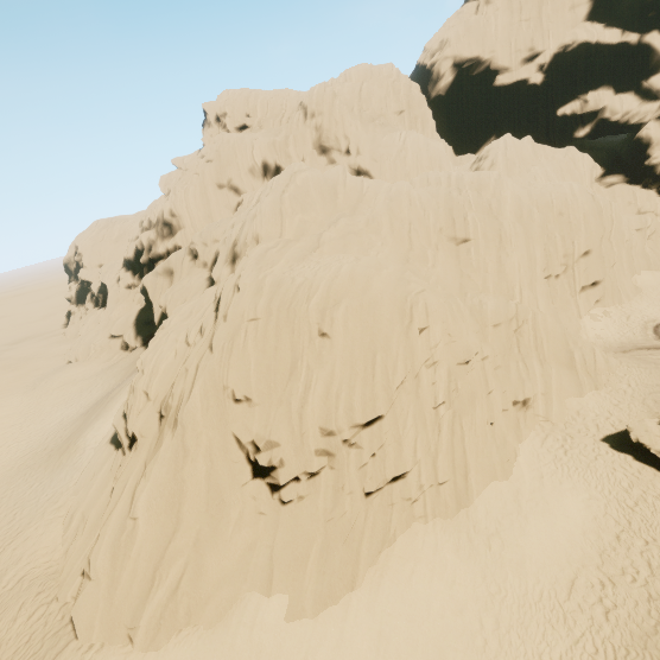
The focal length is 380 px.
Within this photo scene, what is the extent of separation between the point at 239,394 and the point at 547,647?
42.5 ft

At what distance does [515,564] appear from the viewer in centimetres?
1432

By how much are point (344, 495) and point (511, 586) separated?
22.1 ft

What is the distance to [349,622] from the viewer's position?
12.4m

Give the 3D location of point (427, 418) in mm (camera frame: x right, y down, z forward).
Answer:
(4114, 3687, 15989)

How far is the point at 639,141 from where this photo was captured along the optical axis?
3860 cm

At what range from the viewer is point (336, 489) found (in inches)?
550

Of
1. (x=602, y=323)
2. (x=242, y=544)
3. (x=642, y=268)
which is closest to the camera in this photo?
(x=242, y=544)

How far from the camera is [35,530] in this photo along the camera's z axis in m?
17.5

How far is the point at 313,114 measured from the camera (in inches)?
1582

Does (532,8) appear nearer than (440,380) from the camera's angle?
No

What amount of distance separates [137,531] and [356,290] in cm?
1183

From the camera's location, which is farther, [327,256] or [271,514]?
[327,256]

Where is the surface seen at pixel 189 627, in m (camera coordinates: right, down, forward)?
(-4.50, 9.50, 12.34)

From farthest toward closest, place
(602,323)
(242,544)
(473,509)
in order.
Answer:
1. (602,323)
2. (473,509)
3. (242,544)

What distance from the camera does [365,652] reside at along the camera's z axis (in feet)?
39.3

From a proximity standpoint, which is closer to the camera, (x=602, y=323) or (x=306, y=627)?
(x=306, y=627)

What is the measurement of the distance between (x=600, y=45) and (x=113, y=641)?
6051cm

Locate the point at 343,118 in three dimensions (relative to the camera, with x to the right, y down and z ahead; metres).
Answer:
(1.40, -21.65, 38.35)

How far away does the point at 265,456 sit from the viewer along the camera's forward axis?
13.8 meters

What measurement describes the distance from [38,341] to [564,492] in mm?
70980

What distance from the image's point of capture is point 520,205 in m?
28.2

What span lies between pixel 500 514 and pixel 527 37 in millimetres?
53733
